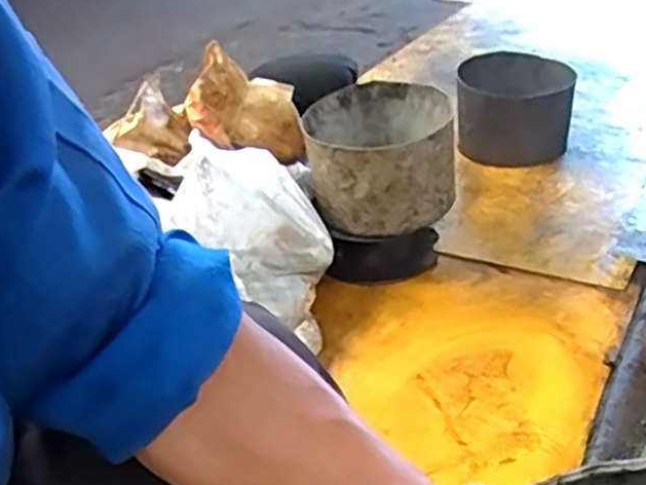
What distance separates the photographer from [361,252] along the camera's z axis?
1479mm

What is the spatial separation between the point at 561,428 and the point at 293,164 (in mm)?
728

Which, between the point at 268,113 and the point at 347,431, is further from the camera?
the point at 268,113

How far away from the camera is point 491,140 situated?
1.715 m

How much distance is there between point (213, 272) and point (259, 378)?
2.37 inches

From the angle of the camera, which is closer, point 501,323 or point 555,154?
point 501,323

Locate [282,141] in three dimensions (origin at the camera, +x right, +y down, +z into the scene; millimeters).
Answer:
(-78, -199, 1476)

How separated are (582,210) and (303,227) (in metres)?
0.647

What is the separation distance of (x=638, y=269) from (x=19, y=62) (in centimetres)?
127.6

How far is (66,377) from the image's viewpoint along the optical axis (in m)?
0.357

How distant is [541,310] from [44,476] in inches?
41.96

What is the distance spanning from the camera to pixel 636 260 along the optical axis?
136.2cm

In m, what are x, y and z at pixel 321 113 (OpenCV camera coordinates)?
(-0.001, -0.255, 1.487)

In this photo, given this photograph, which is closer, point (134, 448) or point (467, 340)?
point (134, 448)

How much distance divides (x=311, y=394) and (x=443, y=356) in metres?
0.880

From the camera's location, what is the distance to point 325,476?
1.216 ft

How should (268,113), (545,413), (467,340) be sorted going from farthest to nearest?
(268,113), (467,340), (545,413)

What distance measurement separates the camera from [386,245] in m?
1.496

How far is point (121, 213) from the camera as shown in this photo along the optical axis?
1.157 ft

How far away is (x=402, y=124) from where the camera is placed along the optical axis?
4.884 ft

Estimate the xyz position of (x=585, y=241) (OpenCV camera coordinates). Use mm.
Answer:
(534, -1, 1469)

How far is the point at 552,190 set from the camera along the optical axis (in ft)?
5.445

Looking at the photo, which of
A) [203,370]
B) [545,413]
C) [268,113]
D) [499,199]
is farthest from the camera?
[499,199]
